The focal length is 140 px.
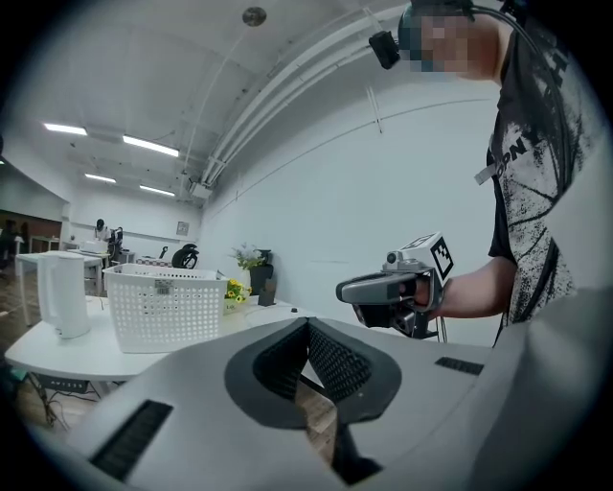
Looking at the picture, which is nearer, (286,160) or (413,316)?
(413,316)

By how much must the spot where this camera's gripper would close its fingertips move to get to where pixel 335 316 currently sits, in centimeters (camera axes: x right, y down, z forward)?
(20.4, 44.8, 85.0)

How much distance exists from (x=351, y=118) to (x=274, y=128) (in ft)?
5.114

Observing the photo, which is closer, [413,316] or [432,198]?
[413,316]

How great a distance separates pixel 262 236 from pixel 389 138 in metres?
1.574

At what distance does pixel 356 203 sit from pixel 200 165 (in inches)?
178.35

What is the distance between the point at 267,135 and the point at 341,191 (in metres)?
2.039

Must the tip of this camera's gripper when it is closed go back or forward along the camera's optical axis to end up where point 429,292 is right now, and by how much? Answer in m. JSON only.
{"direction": "forward", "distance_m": 0.047}

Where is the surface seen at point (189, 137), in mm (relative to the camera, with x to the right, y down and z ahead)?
(-2700, -2527, 2323)

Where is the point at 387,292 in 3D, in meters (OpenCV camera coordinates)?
(0.103, 0.057, 0.164)

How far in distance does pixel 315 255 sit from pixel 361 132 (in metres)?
1.086

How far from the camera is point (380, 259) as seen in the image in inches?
32.01

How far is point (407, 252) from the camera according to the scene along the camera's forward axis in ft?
0.672

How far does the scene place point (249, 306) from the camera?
799mm

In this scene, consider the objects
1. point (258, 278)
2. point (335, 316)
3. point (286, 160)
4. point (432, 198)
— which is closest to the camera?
point (432, 198)

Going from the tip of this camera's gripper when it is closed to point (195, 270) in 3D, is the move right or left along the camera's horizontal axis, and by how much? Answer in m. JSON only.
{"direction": "left", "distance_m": 0.473}

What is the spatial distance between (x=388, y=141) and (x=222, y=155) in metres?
2.774

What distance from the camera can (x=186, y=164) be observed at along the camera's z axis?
256.0 cm

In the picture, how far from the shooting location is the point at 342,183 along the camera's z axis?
1.048 m

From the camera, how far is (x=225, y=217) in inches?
114.14

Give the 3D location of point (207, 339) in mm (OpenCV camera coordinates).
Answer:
(-299, 281, 346)

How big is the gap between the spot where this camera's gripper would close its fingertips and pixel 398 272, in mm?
160

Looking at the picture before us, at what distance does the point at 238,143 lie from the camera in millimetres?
1874

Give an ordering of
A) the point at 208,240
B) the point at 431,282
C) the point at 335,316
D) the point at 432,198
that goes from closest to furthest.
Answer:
the point at 431,282
the point at 432,198
the point at 335,316
the point at 208,240

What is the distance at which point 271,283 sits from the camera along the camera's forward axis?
0.931m

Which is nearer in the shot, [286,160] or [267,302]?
[267,302]

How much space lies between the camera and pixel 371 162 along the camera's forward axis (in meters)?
0.903
